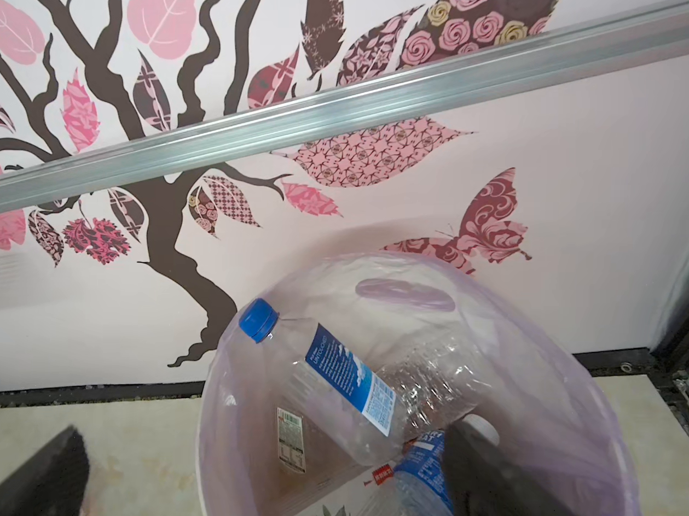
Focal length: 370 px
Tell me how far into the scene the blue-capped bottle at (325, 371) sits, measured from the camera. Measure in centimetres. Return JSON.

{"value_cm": 30.5}

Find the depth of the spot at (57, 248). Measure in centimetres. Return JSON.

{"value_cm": 43.0}

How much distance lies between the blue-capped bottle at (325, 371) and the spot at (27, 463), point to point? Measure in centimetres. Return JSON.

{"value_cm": 24.5}

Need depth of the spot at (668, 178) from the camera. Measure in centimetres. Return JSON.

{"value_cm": 45.0}

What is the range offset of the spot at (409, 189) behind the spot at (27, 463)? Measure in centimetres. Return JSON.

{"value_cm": 36.4}

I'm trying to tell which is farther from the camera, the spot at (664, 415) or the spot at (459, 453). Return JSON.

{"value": "spot at (664, 415)"}

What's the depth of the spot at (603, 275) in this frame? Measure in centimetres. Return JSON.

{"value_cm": 55.0}

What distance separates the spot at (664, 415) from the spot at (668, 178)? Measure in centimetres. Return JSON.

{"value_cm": 27.7}

